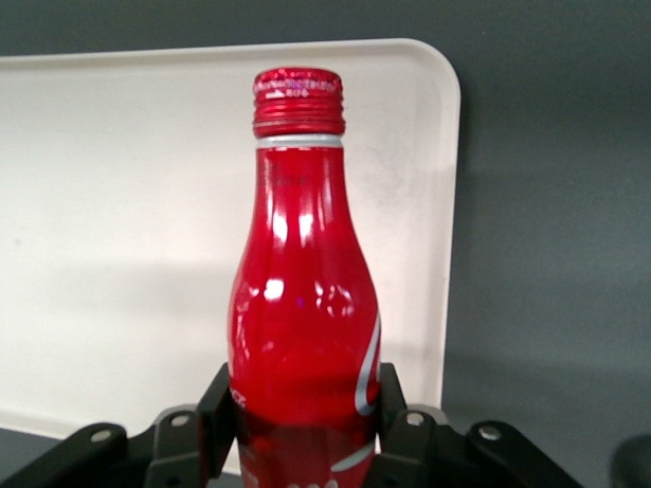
Q: Estimate the real-world distance between the bottle @ x=302, y=317 and the tray @ x=112, y=200.
A: They're about 0.236m apart.
Q: What is the depth value of the bottle @ x=302, y=317?
A: Close to 0.116m.
Q: Depth-wise, which is further back, the tray @ x=112, y=200 or pixel x=257, y=183?
A: It would be the tray @ x=112, y=200.
